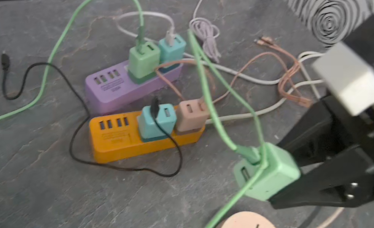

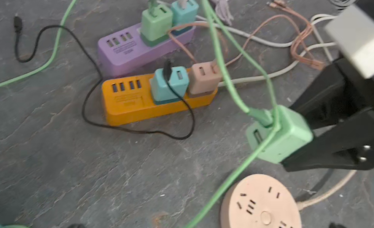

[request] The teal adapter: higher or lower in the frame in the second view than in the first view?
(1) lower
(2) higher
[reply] (2)
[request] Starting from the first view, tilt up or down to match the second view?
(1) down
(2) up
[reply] (1)
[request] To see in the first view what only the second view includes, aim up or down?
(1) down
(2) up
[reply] (1)
